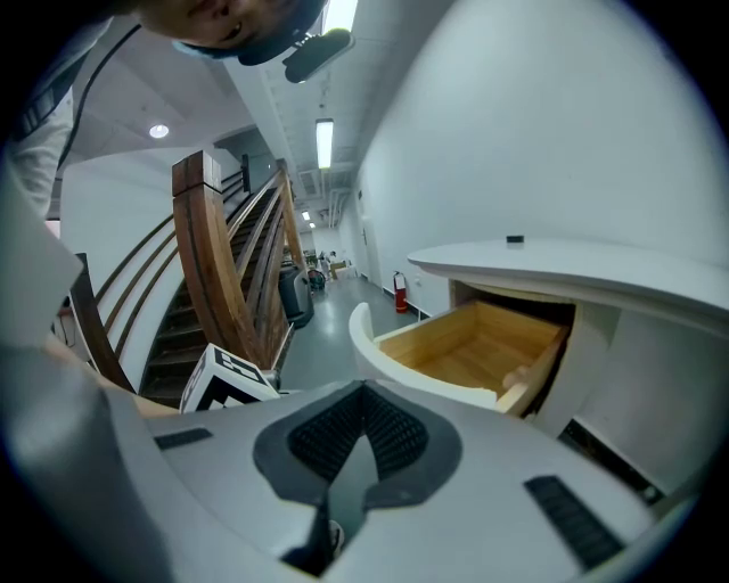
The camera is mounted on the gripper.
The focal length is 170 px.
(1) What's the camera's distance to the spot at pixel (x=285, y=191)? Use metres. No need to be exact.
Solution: 2.14 m.
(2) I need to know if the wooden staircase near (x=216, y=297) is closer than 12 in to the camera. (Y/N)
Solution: N.
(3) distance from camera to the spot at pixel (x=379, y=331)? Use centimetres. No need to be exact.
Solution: 161 cm.
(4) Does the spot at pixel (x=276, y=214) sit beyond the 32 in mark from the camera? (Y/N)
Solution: Y.
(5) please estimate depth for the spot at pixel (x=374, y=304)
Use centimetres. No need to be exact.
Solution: 233 cm.
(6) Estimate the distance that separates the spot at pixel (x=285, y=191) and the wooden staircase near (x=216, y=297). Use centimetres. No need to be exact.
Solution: 226 cm.
